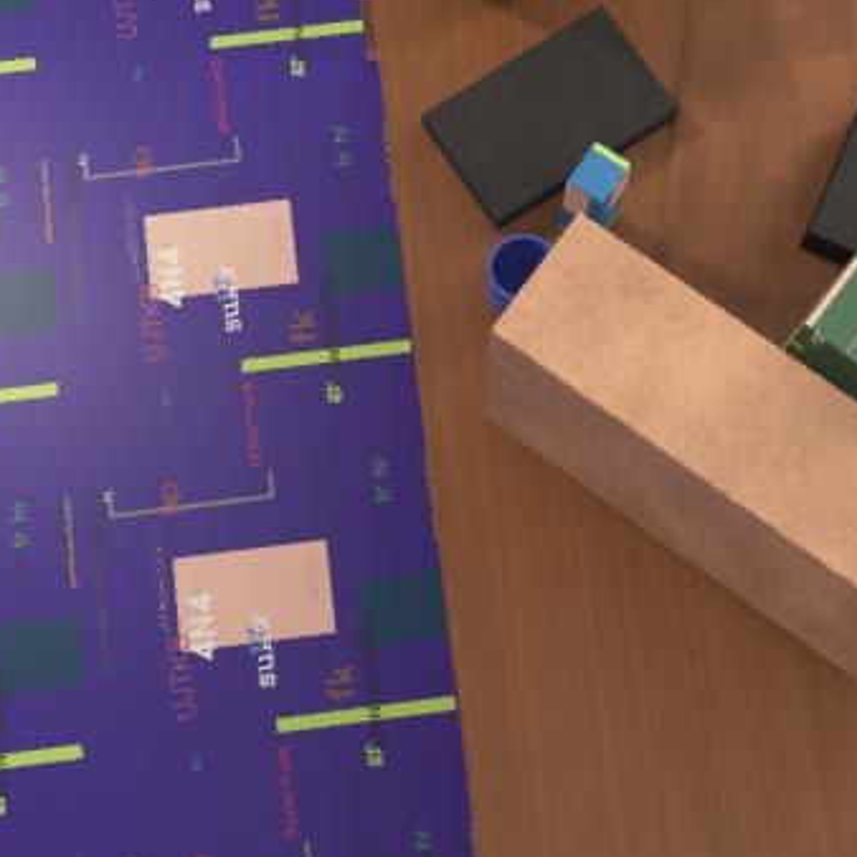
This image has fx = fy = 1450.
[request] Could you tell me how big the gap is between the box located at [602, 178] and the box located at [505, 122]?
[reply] roughly 1 centimetre
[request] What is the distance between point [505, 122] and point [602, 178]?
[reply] roughly 10 centimetres
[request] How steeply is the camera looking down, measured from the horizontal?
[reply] roughly 78 degrees
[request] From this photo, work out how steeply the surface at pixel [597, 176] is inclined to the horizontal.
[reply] roughly 0 degrees
